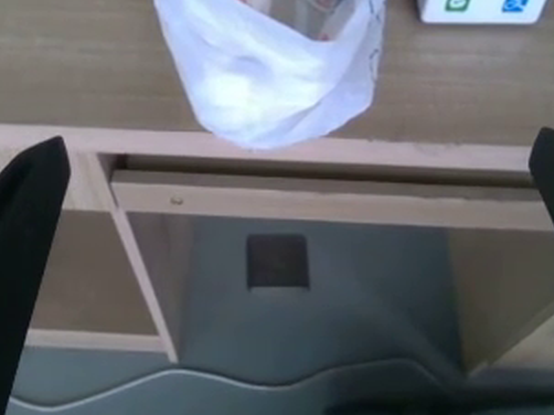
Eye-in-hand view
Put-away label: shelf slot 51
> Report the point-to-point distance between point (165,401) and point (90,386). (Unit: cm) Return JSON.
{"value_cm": 12.7}
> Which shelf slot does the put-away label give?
The label gives shelf slot 51.
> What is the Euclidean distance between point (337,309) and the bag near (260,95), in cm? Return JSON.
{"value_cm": 78.9}
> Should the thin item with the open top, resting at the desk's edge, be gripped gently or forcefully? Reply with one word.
Gently
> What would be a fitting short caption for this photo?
Desk seen from above
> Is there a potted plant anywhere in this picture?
No, there isn't one.
